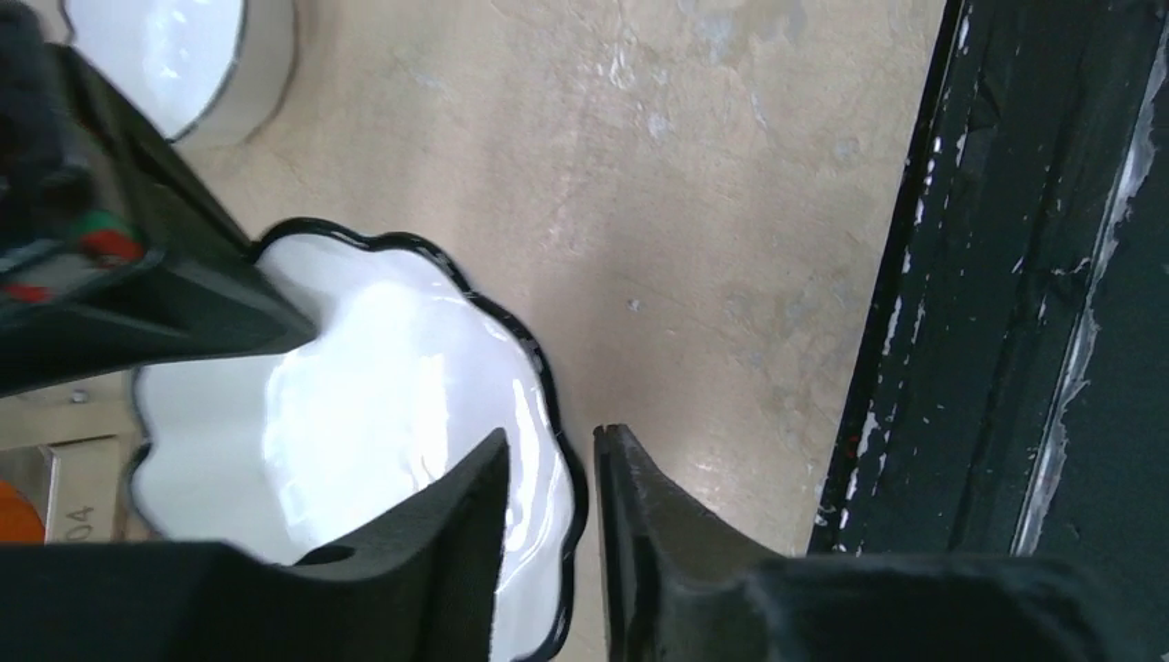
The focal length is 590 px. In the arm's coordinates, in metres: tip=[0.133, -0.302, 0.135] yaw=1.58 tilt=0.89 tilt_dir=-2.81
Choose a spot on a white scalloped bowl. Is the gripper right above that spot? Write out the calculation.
White scalloped bowl: pixel (302, 435)
Where the gripper would land: (677, 391)
Error right in the image ≈ -0.100 m
Error up in the image ≈ -0.009 m
Image right, in the arm's axes = (cos(yaw), sin(yaw)) = (cos(1.58), sin(1.58)) = (-0.009, 1.000)
Image up, in the arm's axes = (-sin(yaw), cos(yaw)) = (-1.000, -0.009)
Move = error right · image right + error up · image up = -0.100 · (-0.009, 1.000) + (-0.009) · (-1.000, -0.009) = (0.010, -0.100) m
Target = tip + move = (0.133, -0.302) + (0.010, -0.100) = (0.143, -0.402) m
Distance to move = √(0.010² + (-0.100)²) = 0.100 m
Lined up (within 0.02 m)? 0.100 ≥ 0.02, so no
